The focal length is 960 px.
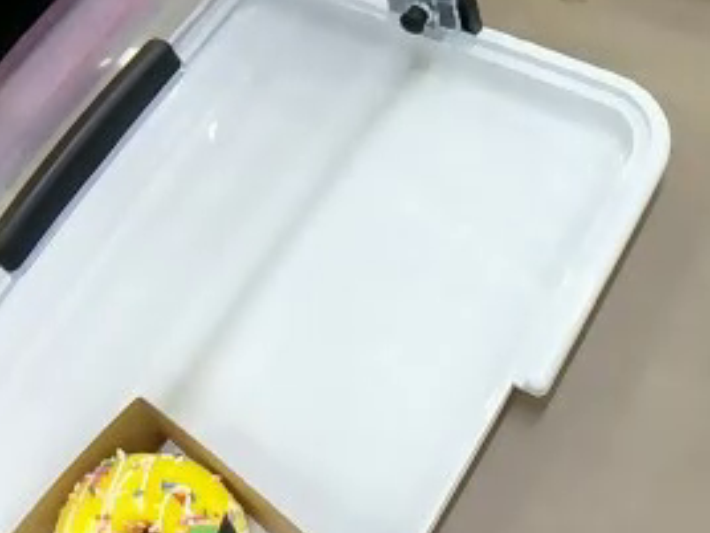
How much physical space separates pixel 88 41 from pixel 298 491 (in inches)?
8.75

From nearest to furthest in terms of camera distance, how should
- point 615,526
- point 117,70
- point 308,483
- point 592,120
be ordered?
point 117,70, point 615,526, point 308,483, point 592,120

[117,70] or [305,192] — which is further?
[305,192]

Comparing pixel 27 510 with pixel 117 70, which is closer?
pixel 117 70

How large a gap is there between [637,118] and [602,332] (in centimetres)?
11.5

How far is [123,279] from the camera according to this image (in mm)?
513

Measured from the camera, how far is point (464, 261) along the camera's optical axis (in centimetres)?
48.0

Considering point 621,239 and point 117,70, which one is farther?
point 621,239

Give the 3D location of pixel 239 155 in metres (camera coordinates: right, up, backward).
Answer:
(-0.066, 0.062, -0.536)

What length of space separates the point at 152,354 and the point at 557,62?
26.4 cm

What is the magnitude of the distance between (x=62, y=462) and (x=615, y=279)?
0.966ft

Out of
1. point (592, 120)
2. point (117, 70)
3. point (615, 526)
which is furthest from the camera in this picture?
point (592, 120)

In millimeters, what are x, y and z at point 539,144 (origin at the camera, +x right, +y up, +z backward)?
(98, 65, -503)

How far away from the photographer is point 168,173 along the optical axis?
1.775 ft

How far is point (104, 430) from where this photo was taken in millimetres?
435

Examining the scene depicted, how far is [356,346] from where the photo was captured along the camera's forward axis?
46.9 centimetres

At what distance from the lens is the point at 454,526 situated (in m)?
0.424

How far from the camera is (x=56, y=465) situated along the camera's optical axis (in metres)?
0.467

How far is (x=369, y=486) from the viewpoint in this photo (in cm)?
43.5

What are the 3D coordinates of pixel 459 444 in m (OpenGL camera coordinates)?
(0.047, -0.082, -0.434)

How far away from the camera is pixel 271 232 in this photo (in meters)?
0.508

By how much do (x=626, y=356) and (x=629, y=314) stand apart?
0.023m

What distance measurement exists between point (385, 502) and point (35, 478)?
0.594 ft
